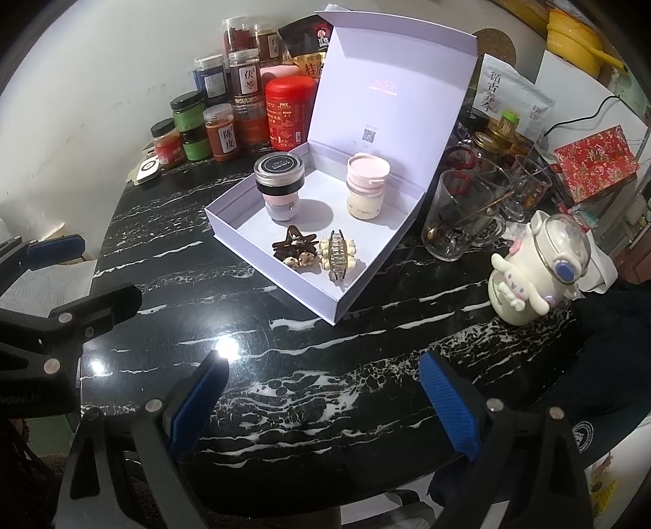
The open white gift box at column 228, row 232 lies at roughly 30.9 centimeters from the camera.
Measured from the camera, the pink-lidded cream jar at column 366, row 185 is 31.6 centimeters away.
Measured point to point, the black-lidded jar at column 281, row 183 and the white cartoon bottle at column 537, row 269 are 32.9 centimeters apart.
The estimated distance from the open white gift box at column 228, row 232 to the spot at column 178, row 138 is 34.6 centimeters.
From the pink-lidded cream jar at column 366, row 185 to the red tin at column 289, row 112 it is 24.2 centimeters.
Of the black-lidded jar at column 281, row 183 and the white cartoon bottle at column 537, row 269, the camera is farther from the black-lidded jar.
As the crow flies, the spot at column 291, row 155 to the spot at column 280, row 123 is 17.6 centimeters.
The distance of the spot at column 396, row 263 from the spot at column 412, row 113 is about 22.0 centimeters.
